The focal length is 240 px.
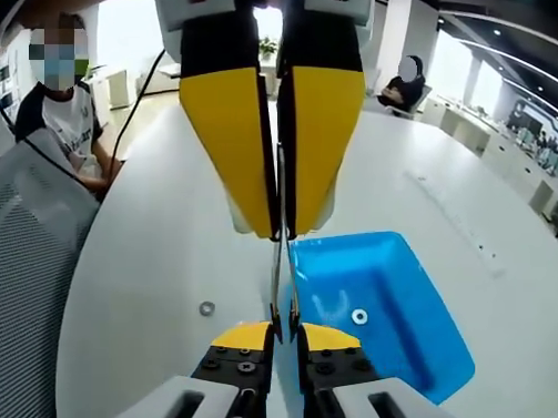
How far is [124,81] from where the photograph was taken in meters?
2.796

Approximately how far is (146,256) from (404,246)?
273mm

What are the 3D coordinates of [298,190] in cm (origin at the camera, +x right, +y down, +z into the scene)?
(0.5, -0.5, 6.1)

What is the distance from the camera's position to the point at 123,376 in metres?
0.125

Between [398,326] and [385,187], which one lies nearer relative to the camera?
[398,326]

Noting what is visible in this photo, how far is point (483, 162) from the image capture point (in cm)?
67.8

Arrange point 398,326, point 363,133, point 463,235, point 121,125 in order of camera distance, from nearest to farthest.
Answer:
point 398,326, point 463,235, point 363,133, point 121,125

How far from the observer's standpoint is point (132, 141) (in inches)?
81.84

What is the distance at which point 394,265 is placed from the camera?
21.7 centimetres

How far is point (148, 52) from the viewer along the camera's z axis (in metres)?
2.949

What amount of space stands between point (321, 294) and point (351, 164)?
29.9cm

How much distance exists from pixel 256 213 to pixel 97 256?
26.7 centimetres

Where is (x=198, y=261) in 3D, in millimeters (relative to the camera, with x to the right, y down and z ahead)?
(-86, 54, 234)

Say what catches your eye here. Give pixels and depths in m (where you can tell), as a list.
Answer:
- tweezers (279, 271)
- container (419, 336): 0.168 m

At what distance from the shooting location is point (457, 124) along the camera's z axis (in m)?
2.199

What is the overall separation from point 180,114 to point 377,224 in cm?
59.6

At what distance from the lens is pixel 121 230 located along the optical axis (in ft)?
0.826
